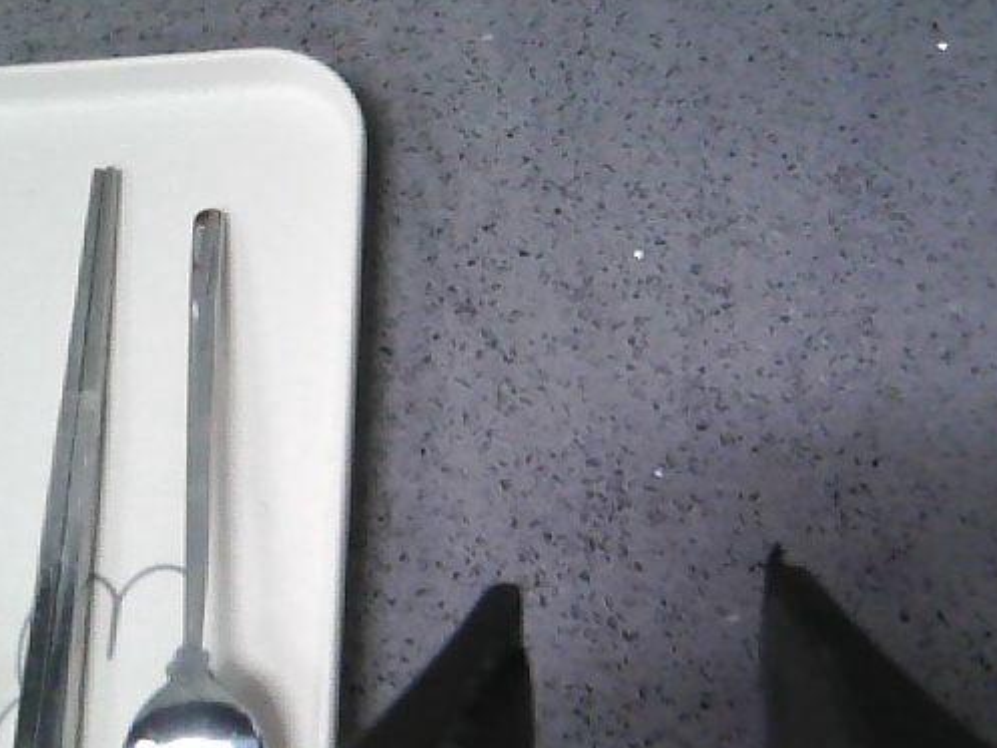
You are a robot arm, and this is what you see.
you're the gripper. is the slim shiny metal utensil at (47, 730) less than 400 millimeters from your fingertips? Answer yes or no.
yes

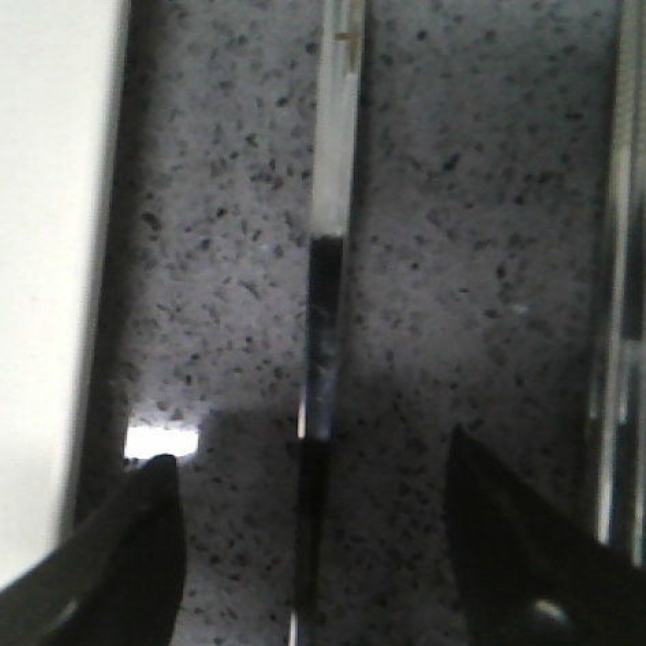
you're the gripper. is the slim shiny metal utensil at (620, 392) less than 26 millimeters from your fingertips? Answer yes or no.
no

